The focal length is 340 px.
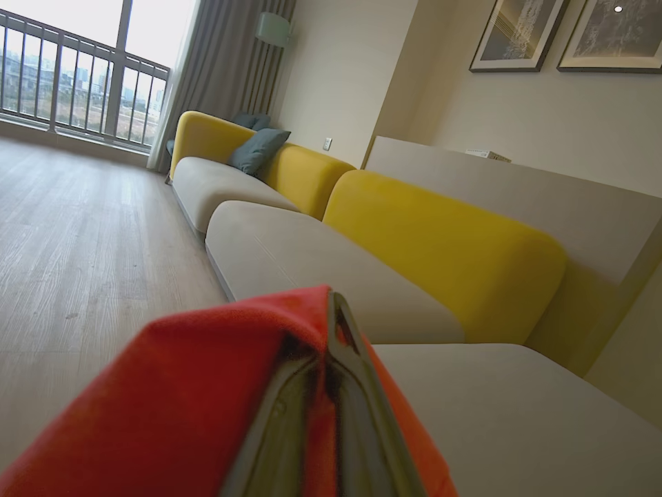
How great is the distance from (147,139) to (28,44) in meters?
1.18

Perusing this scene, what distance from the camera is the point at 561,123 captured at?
1592mm

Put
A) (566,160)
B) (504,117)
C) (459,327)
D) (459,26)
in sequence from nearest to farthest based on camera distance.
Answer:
(459,327)
(566,160)
(504,117)
(459,26)

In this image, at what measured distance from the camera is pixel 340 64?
8.742ft

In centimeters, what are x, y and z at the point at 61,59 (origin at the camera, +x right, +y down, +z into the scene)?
(-240.3, -168.2, 287.4)

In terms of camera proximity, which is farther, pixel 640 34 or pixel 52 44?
pixel 52 44

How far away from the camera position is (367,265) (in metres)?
1.19

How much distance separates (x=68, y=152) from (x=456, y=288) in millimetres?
3410

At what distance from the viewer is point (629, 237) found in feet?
3.42

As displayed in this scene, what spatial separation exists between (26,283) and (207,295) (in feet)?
1.96

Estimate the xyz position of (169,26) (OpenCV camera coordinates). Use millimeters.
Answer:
(-1575, -2163, 3217)

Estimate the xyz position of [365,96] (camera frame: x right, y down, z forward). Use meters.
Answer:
(0.238, -1.044, 2.345)

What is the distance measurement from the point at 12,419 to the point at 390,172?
71.84 inches

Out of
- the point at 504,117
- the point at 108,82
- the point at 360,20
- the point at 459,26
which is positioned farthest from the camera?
the point at 108,82

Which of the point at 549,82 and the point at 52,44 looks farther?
the point at 52,44

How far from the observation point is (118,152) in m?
3.20

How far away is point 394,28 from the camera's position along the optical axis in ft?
7.25

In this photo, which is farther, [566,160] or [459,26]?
[459,26]

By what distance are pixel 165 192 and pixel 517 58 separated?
252.9 cm

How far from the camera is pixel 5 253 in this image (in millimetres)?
1201

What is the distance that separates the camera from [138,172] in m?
3.03

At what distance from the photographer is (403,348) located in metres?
0.72

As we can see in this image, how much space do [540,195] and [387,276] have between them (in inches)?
26.34
